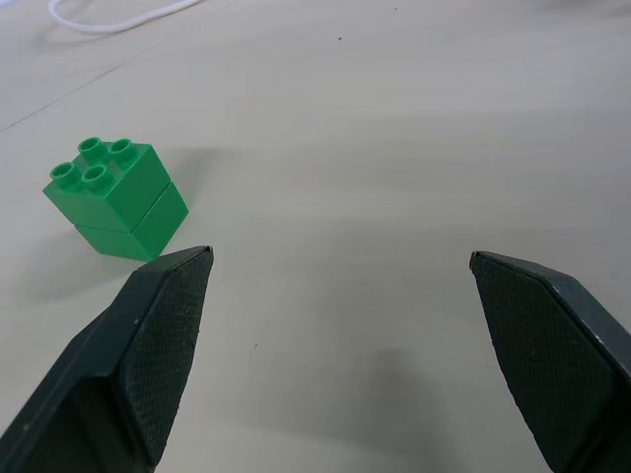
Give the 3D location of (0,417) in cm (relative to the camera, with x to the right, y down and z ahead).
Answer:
(-10.5, 6.0, 12.7)

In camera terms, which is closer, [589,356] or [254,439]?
[589,356]

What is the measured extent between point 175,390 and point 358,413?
5.4 centimetres

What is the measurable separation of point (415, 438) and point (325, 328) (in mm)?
42

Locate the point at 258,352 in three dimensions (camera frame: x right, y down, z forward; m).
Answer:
(-0.017, 0.035, 0.119)

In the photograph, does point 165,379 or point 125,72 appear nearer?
point 165,379

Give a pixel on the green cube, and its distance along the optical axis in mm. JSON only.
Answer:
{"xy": [116, 197], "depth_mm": 148}

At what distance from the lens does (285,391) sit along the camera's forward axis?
112 mm

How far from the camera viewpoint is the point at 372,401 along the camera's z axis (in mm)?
108

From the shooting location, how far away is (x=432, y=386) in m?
0.105

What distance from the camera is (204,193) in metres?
0.194

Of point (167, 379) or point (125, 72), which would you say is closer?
point (167, 379)

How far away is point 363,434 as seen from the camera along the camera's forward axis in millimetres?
103

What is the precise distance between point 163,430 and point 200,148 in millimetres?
178

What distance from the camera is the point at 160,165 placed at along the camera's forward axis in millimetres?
166

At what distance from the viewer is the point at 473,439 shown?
91 mm

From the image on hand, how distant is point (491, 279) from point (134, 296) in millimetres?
78

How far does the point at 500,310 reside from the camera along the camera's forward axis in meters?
0.088
